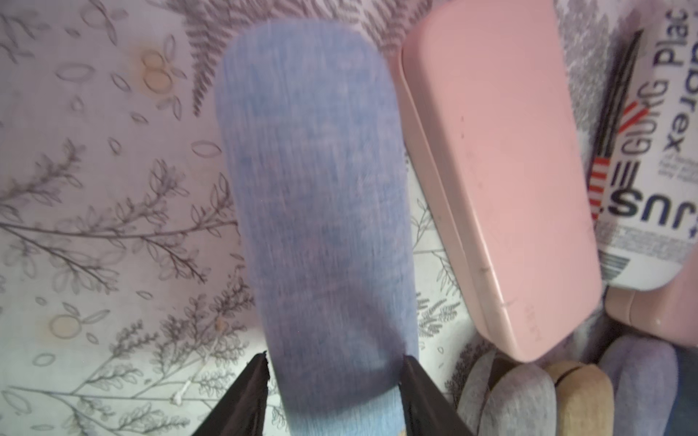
What distance along the pointing axis separates the jaws from the pink case located at [478, 65]? Measure in cm. No need to be exact. Number only.
Answer: 5
I'm aiming for the pink case located at [478, 65]: left or right from here?
Answer: right
